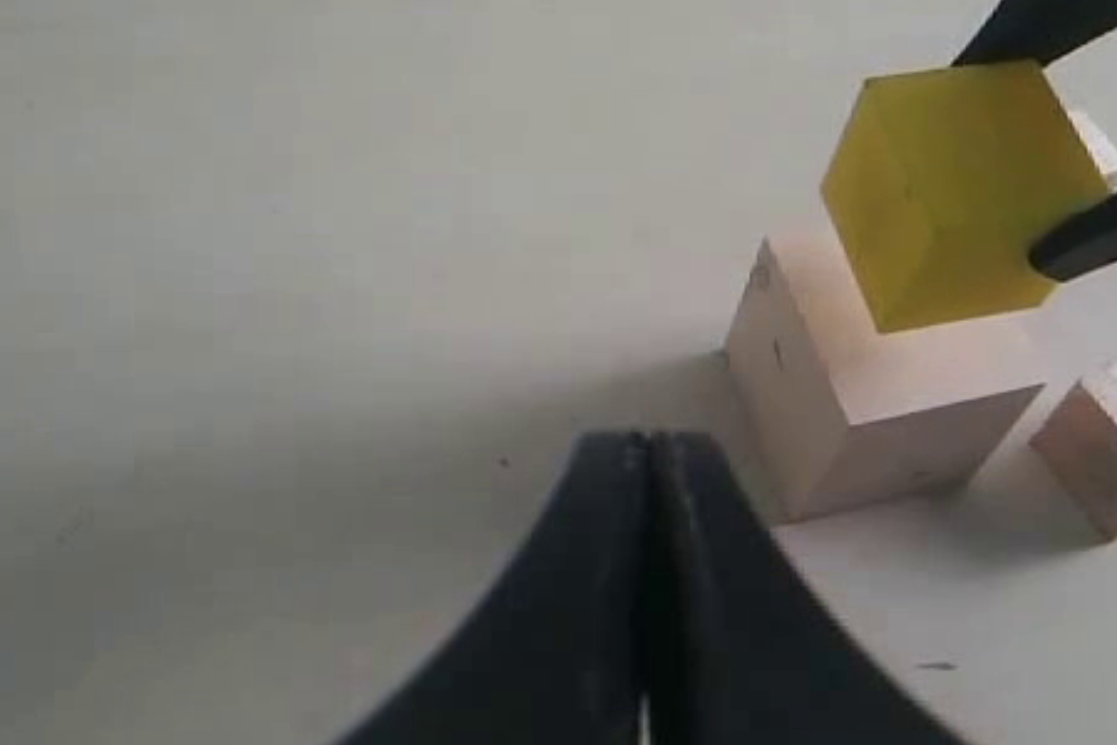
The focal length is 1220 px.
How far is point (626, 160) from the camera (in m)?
0.57
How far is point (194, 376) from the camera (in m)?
0.47
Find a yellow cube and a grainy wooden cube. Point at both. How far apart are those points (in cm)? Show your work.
Yellow cube: at (961, 160), depth ~ 35.9 cm
Grainy wooden cube: at (867, 415), depth ~ 40.6 cm
Difference in the image plane ~ 8.6 cm
Depth difference = 40.6 - 35.9 = 4.7 cm
Straight-line distance = sqrt(difference in the image plane**2 + depth difference**2) = sqrt(8.6**2 + 4.7**2) = 9.8 cm
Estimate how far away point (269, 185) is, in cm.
52.6
